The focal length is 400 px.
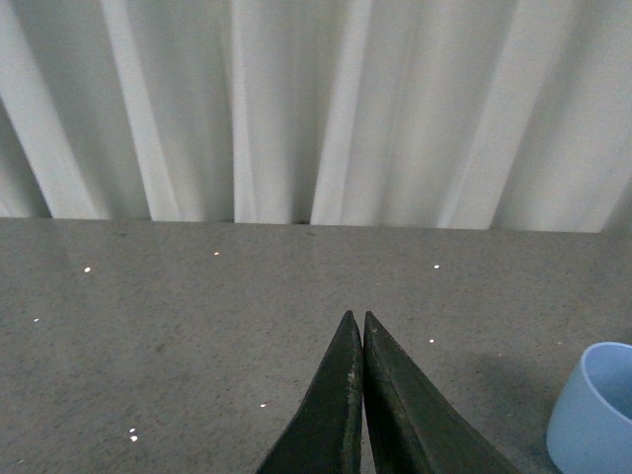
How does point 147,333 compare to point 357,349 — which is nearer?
point 357,349

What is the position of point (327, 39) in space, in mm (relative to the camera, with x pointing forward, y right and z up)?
(475, 14, 246)

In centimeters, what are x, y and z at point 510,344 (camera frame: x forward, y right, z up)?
(43.1, 21.4, -11.2)

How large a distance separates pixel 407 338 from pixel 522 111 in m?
0.329

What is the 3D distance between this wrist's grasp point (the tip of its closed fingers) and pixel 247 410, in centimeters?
29.5

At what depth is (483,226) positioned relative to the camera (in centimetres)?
62.8

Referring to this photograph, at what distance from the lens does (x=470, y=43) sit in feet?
1.522

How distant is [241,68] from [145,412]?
1.235 ft

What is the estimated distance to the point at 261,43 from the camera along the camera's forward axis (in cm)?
44.7

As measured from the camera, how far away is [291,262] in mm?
542

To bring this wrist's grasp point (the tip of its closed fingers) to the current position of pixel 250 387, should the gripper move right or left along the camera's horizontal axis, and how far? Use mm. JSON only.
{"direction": "left", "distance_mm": 71}

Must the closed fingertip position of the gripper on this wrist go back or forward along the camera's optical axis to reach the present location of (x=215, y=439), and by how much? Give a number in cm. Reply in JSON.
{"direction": "forward", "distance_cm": 23.1}

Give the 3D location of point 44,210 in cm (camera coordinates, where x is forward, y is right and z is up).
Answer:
(62.5, -43.3, 5.1)

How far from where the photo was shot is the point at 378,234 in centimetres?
60.7

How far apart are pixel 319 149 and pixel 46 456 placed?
1.468ft

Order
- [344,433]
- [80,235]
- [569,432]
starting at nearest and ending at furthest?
[344,433], [569,432], [80,235]

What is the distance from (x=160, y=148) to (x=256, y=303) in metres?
0.245

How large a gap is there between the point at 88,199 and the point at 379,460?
626 mm

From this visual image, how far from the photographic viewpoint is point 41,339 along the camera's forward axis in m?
0.415

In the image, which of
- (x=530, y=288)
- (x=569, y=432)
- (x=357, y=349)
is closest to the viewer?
(x=357, y=349)

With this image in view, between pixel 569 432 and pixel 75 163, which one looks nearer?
pixel 569 432

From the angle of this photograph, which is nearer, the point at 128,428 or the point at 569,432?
the point at 569,432

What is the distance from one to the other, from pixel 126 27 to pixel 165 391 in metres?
0.387

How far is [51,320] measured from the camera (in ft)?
1.438

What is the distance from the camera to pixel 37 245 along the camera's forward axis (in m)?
0.555

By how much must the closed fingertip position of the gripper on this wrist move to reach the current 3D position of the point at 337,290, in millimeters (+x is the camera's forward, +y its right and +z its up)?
(392, 18, -39)

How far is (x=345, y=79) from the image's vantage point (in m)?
0.470
